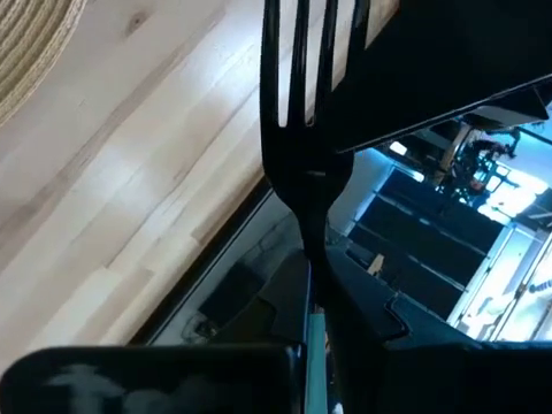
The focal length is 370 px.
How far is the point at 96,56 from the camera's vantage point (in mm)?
231

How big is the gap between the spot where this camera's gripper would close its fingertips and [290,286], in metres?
0.031

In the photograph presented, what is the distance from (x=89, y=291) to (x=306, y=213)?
0.309 metres

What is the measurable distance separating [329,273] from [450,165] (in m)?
3.537

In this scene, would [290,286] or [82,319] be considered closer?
[290,286]

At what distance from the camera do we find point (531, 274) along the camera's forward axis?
3.525 meters

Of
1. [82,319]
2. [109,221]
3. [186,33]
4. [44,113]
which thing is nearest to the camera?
[44,113]

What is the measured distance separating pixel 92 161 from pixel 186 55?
0.105 m

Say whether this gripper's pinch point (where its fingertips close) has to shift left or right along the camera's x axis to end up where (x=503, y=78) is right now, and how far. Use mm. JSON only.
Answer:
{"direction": "right", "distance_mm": 34}

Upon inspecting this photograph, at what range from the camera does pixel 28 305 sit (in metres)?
0.293

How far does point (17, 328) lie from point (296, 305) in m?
0.315

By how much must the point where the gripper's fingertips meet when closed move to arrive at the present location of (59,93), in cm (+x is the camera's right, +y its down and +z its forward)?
(-14.2, -8.5, 11.6)

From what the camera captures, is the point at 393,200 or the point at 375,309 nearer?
the point at 375,309

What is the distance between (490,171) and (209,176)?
3636 mm

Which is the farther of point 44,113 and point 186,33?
point 186,33

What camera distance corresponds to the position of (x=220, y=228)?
0.479 m

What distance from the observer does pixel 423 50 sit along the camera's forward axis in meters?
0.081

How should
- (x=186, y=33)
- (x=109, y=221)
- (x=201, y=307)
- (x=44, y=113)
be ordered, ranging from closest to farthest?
(x=44, y=113) < (x=186, y=33) < (x=109, y=221) < (x=201, y=307)

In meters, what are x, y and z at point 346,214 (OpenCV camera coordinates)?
(0.753, 0.078, 3.970)

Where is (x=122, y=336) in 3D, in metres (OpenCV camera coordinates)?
(-0.173, 0.146, 0.427)

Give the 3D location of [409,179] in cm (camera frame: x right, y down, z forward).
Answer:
(140.6, -28.4, 389.1)

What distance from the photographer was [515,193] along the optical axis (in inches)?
140.50

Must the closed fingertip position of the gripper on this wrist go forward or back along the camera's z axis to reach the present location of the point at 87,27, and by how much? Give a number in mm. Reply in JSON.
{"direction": "forward", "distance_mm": 108}

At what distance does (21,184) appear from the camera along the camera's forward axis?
0.775ft

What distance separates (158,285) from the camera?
431 millimetres

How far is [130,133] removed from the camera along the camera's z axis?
0.283 m
